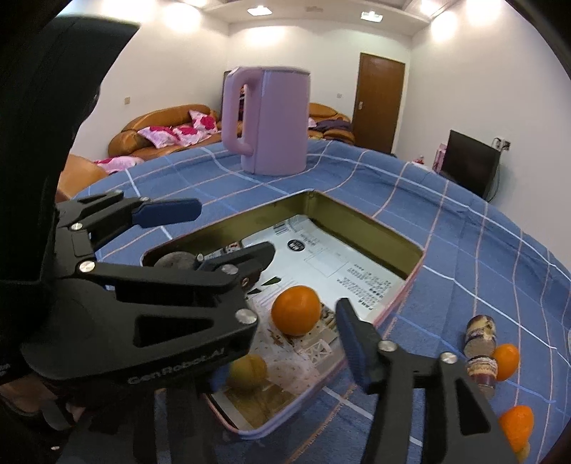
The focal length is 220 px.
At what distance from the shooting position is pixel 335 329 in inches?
6.22

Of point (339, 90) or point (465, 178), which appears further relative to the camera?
point (339, 90)

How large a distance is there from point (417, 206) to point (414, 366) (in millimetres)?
327

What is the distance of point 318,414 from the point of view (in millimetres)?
107

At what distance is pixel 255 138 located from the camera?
361 millimetres

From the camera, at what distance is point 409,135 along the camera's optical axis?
9.492ft

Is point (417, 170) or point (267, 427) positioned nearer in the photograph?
point (267, 427)

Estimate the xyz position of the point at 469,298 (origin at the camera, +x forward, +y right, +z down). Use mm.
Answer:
(182, 208, 61)

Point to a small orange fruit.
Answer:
(506, 361)

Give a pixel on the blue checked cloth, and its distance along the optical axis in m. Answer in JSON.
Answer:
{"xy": [464, 250], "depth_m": 0.253}

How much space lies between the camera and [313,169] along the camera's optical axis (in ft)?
1.443

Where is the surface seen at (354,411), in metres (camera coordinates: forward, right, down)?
(0.107, 0.043, 0.107)

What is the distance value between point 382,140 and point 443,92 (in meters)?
2.061

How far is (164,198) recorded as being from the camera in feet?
1.010

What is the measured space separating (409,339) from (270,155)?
36.2 centimetres

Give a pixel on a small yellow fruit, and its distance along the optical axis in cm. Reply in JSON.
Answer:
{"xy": [248, 371], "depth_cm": 11.0}

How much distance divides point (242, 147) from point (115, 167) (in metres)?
1.266

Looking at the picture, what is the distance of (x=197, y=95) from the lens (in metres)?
2.838

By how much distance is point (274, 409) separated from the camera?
0.107 m

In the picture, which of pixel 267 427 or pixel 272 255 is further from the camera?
pixel 272 255
